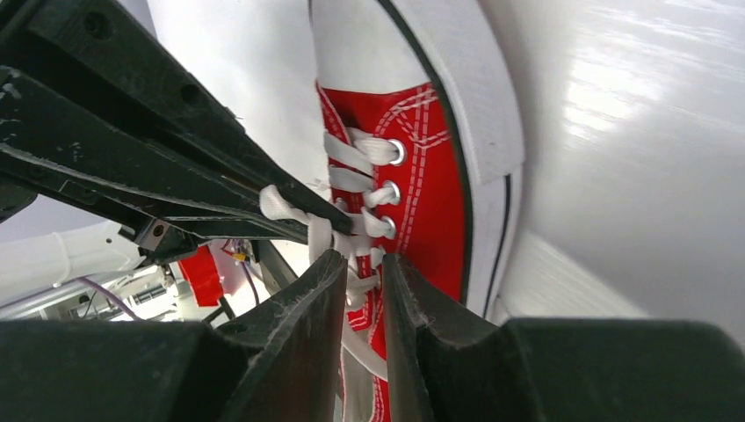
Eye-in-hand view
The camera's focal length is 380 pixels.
Taken left-right from the claw, the sneaker @ (423, 141) is located 2.1 cm right.
The depth of the sneaker @ (423, 141) is 13.1 cm.
